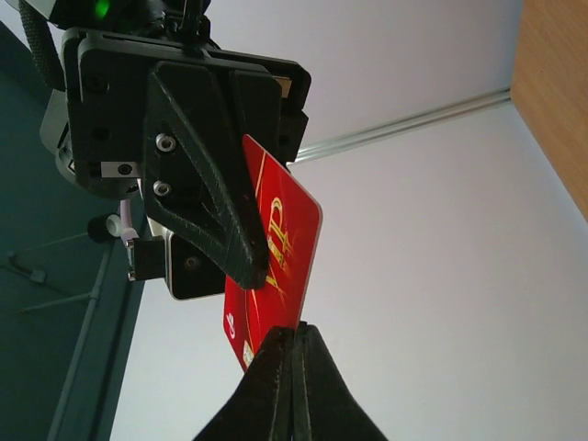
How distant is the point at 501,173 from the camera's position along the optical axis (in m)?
0.729

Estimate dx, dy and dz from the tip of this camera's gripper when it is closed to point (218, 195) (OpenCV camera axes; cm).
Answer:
(-2.2, -4.1, 1.3)

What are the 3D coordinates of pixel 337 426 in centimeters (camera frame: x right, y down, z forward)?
(0.7, 3.2, 5.5)

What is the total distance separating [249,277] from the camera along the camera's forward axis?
10.1 centimetres

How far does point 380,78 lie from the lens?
2.579ft

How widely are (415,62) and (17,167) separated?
2.229m

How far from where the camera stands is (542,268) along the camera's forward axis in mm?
605

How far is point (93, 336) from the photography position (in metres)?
2.191

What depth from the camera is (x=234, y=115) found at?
0.413ft

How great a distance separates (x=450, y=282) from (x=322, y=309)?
0.798ft

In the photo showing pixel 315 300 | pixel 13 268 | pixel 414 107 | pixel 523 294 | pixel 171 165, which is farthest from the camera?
pixel 13 268

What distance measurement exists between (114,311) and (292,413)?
2588 millimetres

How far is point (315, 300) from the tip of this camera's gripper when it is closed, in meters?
0.648

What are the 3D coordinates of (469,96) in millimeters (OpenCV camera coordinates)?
(413, -281, 824)

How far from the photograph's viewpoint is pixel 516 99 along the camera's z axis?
743 millimetres

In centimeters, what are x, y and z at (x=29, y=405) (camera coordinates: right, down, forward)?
(-141.6, 101.8, 193.3)

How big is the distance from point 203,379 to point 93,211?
6.866 feet

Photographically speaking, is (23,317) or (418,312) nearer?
(418,312)

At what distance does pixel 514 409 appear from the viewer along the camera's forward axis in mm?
519

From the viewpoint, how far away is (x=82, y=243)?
2.313 metres

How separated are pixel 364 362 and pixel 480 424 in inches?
7.46

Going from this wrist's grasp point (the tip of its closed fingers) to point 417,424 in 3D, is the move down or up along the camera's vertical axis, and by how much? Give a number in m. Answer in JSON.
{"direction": "down", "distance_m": 0.285}

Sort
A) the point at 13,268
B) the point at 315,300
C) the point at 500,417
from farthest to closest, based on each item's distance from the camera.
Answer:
1. the point at 13,268
2. the point at 315,300
3. the point at 500,417

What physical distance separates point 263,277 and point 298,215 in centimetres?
2.5

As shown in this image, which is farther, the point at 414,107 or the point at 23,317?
the point at 23,317

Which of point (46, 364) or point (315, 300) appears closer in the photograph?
point (315, 300)

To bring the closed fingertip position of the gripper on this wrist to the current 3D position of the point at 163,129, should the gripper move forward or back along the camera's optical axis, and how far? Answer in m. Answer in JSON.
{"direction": "forward", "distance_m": 0.030}
